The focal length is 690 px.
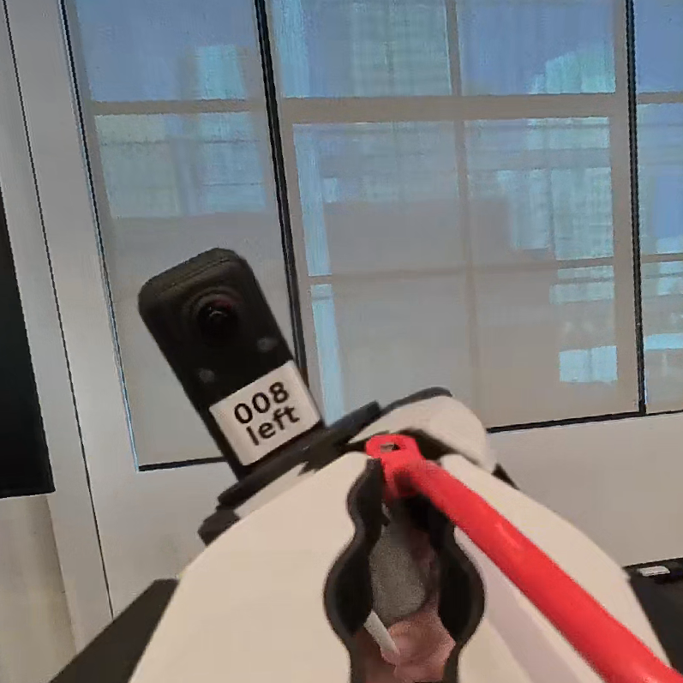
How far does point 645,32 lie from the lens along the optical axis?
320.9 cm

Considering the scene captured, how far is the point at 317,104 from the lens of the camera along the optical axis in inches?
120.83

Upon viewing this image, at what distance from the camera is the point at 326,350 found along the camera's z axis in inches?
118.41

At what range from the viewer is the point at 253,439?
291 millimetres

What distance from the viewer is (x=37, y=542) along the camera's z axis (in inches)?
100.00

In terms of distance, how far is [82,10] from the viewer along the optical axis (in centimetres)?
300.3

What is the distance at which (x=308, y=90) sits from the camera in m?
3.068

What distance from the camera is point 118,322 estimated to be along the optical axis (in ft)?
9.631

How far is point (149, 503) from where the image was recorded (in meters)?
2.822
